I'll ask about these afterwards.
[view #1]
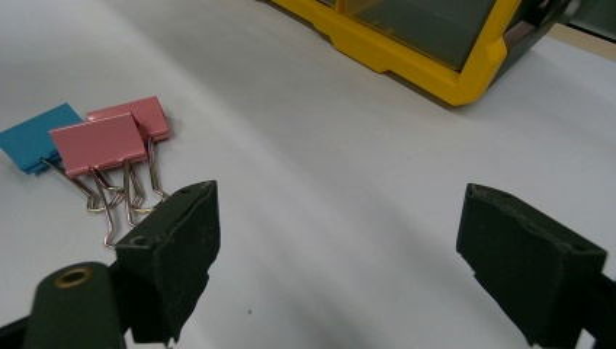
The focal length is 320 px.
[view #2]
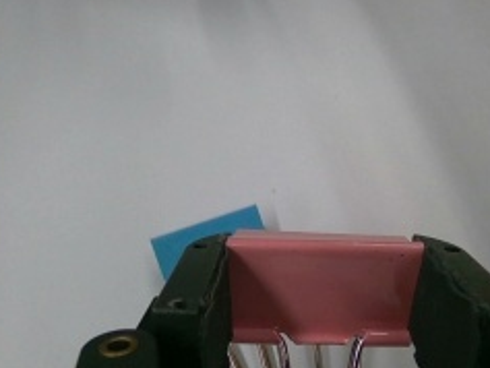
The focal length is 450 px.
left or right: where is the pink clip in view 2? right
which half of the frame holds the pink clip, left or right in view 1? left
